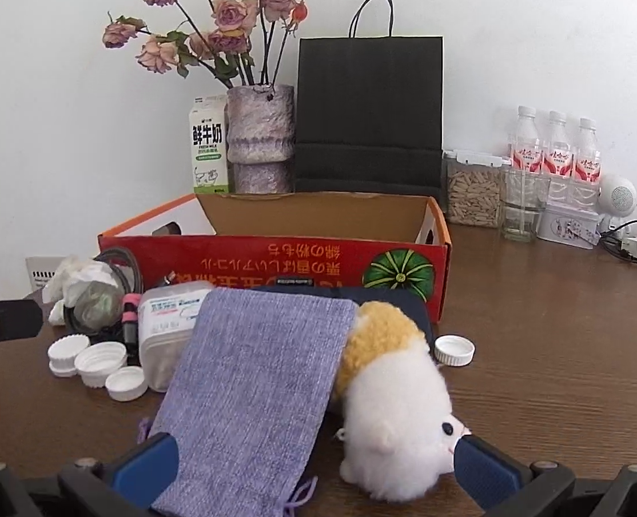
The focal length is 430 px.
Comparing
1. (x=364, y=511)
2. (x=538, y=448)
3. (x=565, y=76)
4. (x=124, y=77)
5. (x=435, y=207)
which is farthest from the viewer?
(x=124, y=77)

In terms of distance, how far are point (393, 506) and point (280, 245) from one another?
0.745 feet

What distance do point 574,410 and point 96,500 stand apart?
0.280 m

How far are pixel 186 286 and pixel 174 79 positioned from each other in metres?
0.750

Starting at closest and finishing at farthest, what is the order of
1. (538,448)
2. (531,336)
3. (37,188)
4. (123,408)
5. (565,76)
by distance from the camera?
(538,448) < (123,408) < (531,336) < (565,76) < (37,188)

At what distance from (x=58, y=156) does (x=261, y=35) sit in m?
0.707

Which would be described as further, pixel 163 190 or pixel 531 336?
pixel 163 190

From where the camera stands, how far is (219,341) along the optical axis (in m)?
0.240

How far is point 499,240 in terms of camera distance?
62.2 centimetres

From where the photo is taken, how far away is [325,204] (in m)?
0.566

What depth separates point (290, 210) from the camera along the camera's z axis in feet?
1.892

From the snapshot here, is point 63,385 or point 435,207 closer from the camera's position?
point 63,385

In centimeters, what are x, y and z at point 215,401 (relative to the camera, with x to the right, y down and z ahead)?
(-5.6, 7.6, 21.4)

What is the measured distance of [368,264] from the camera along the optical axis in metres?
0.343

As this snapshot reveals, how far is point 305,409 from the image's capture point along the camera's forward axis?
0.638 ft

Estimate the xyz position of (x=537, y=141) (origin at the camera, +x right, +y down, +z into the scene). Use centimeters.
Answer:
(39.4, -22.9, 68.7)

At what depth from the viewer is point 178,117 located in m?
0.910

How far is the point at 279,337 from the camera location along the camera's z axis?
228 mm

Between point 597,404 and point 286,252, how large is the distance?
0.883 feet

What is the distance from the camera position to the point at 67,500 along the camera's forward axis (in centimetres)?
6.6

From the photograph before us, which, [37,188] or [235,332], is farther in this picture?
[37,188]

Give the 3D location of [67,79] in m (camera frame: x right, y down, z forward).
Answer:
(-0.675, -0.527, 0.952)

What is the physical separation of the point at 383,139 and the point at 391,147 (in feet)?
0.067
